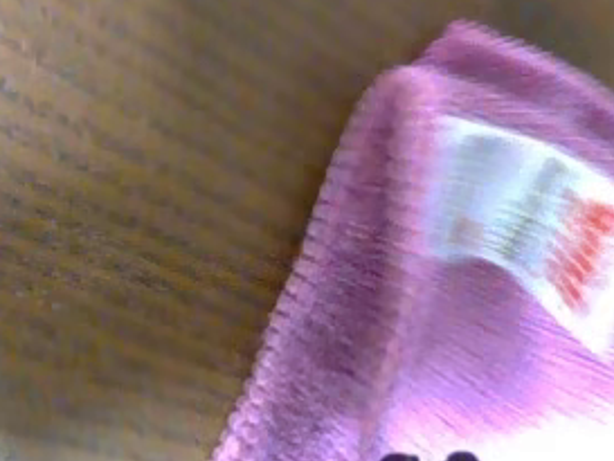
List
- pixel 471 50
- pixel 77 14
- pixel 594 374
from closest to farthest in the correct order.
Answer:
pixel 77 14 → pixel 471 50 → pixel 594 374

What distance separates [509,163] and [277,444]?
2.38 inches

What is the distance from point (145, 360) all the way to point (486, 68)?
70 mm

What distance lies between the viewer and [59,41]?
94 millimetres

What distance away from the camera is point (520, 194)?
0.125 meters

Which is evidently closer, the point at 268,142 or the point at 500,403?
the point at 268,142

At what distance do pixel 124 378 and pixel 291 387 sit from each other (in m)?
0.025

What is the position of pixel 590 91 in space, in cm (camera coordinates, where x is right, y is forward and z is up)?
(5.2, 12.7, 2.5)

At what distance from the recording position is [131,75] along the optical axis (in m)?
0.099

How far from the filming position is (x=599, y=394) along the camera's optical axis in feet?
0.482

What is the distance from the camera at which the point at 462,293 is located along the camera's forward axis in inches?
4.98

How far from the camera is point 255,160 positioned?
107mm

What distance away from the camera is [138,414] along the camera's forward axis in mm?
110

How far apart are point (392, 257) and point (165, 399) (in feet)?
0.133

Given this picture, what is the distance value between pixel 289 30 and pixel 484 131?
37 mm

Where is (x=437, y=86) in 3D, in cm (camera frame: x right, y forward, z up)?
(2.1, 11.4, 2.3)

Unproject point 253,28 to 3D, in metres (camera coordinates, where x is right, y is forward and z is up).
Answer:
(-0.007, 0.102, 0.028)

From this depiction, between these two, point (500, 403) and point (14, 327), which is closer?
point (14, 327)

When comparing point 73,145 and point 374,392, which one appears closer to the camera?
point 73,145

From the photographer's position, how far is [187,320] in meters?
0.109

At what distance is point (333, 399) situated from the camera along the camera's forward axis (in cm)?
12.1

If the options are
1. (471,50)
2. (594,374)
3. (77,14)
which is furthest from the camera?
(594,374)
